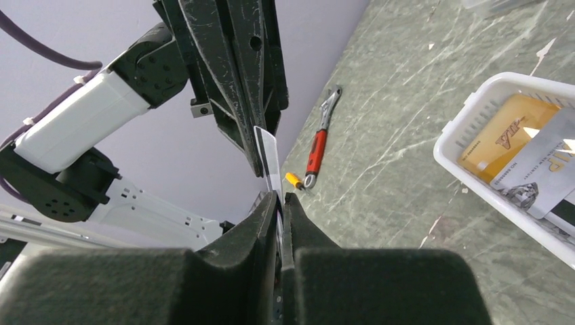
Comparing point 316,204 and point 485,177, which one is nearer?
point 485,177

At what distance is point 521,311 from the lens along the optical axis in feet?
0.76

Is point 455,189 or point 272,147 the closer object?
point 272,147

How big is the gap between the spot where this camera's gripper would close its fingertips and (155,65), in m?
0.21

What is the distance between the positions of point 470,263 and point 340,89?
0.47m

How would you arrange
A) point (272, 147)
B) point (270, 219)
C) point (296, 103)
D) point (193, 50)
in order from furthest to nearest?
point (296, 103) > point (193, 50) > point (272, 147) > point (270, 219)

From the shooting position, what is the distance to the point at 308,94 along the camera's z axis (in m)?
0.80

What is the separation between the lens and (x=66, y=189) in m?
0.37

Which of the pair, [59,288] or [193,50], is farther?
[193,50]

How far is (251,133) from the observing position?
0.17 metres

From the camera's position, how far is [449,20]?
1.456 feet

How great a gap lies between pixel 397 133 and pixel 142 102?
1.140 ft

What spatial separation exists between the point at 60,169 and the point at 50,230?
0.50m

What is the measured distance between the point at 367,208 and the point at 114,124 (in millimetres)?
350

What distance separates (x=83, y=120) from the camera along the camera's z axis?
326mm

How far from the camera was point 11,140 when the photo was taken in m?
0.35

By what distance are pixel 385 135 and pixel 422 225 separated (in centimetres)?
17.3

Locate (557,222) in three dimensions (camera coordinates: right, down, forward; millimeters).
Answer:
(198, 46, 218)

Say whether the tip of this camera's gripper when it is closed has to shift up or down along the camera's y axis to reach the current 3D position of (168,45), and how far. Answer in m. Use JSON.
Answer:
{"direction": "up", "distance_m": 0.123}

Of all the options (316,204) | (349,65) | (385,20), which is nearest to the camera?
(316,204)

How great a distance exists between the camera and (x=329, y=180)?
559 mm

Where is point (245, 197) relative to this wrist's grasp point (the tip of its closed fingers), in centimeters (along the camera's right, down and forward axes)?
(-13.1, 8.5, 69.3)

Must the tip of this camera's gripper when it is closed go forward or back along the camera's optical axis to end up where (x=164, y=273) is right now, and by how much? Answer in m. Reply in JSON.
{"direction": "back", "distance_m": 0.118}

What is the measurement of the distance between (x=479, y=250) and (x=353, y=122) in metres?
0.34

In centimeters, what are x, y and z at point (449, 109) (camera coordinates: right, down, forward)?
(20.1, -6.7, 37.6)

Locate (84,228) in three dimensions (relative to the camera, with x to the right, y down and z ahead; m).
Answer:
(-0.534, 0.173, 0.747)

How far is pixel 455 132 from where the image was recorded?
1.017 ft
